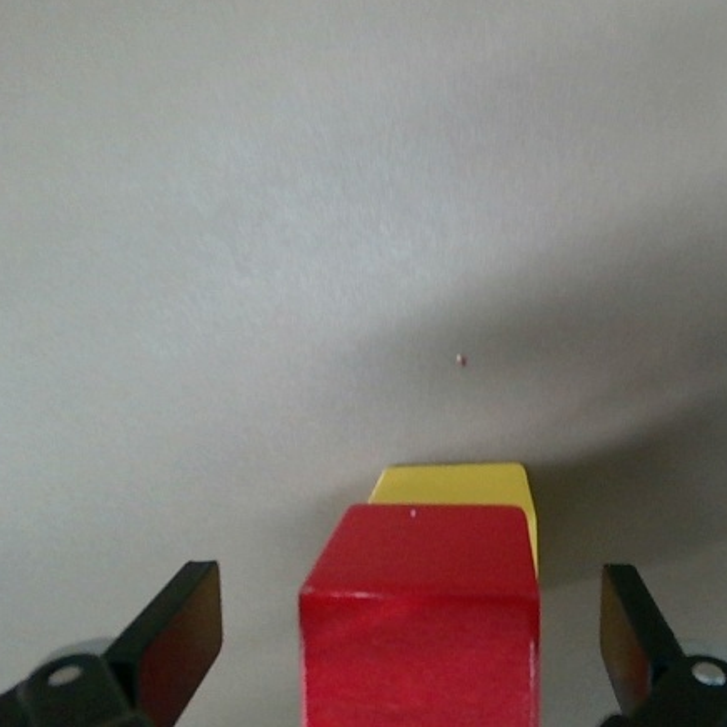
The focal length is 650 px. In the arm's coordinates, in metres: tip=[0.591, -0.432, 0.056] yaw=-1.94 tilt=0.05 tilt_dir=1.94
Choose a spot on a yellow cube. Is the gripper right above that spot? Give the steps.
Yellow cube: at (466, 482)
Spot straight below the gripper: (413, 578)
Gap right in the image ≈ 0.013 m
Gap up in the image ≈ 0.005 m
Image right, in the arm's axes = (cos(yaw), sin(yaw)) = (cos(-1.94), sin(-1.94)) = (-0.361, -0.933)
Image up, in the arm's axes = (-sin(yaw), cos(yaw)) = (0.933, -0.361)
Move = gap right * image right + gap up * image up = 0.013 * (-0.361, -0.933) + 0.005 * (0.933, -0.361) = (0.000, -0.014) m
Target = tip + move = (0.591, -0.432) + (0.000, -0.014) = (0.591, -0.446) m
Distance to move = sqrt(0.000^2 + (-0.014)^2) = 0.014 m
Lined up (within 0.02 m)? 0.014 < 0.02, so yes
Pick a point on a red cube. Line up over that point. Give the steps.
Red cube: at (417, 611)
Spot straight below the gripper: (413, 578)
Gap right in the image ≈ 0.005 m
Gap up in the image ≈ 0.009 m, ignoring height (the point only appears below the landing spot because of the viewpoint)
Image right, in the arm's axes = (cos(yaw), sin(yaw)) = (cos(-1.94), sin(-1.94)) = (-0.361, -0.933)
Image up, in the arm's axes = (-sin(yaw), cos(yaw)) = (0.933, -0.361)
Move = gap right * image right + gap up * image up = 0.005 * (-0.361, -0.933) + 0.009 * (0.933, -0.361) = (0.007, -0.008) m
Target = tip + move = (0.591, -0.432) + (0.007, -0.008) = (0.598, -0.440) m
Distance to move = sqrt(0.007^2 + (-0.008)^2) = 0.011 m
Lined up already (within 0.02 m)? 0.011 < 0.02, so yes
